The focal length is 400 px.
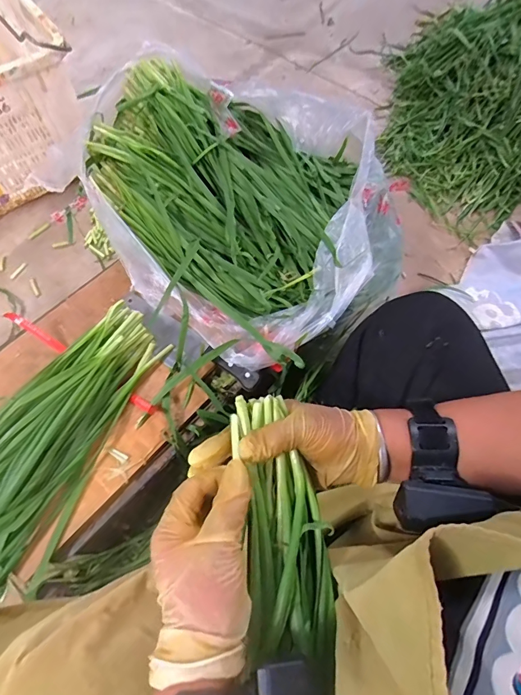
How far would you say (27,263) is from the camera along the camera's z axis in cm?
104.8

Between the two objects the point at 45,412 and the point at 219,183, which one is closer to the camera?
the point at 45,412

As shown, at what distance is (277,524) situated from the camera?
317 millimetres

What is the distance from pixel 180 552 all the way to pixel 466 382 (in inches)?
13.42

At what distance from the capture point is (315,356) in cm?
69.4

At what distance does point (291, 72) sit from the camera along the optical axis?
1494 mm

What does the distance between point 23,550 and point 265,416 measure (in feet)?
1.352

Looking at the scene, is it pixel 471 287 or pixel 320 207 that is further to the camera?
pixel 471 287

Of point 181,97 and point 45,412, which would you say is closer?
point 45,412

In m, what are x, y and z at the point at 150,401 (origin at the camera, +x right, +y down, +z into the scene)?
(-0.167, 0.082, 0.603)

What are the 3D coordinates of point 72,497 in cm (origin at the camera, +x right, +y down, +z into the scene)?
(-25.6, 20.4, 53.9)

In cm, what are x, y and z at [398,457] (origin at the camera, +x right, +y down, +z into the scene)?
(11.5, 9.2, 33.1)

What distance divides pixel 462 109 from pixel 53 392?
1495 millimetres

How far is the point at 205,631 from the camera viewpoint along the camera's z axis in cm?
24.4

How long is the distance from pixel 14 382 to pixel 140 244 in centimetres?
28.6

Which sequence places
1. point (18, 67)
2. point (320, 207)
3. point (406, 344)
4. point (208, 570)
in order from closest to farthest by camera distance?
1. point (208, 570)
2. point (406, 344)
3. point (320, 207)
4. point (18, 67)

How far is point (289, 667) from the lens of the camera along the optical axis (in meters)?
0.248

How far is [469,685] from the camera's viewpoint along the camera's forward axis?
0.198 m

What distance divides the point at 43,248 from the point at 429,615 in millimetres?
1176

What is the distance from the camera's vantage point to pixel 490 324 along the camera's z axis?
3.236 feet

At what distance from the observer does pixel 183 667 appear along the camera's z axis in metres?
0.234

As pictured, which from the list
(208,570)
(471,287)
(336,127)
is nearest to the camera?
(208,570)

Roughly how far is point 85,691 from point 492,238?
1260 mm
